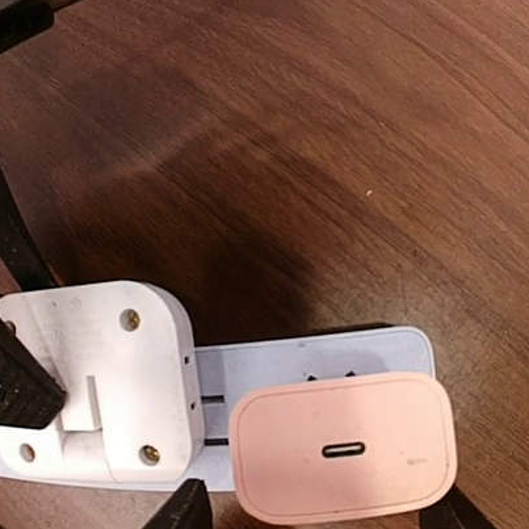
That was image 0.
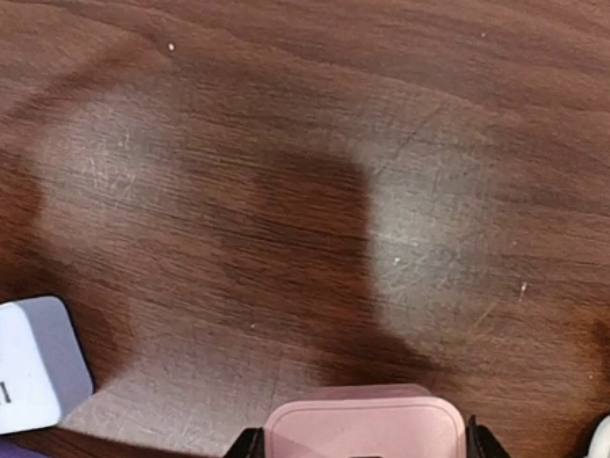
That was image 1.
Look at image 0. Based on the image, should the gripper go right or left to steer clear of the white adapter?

right

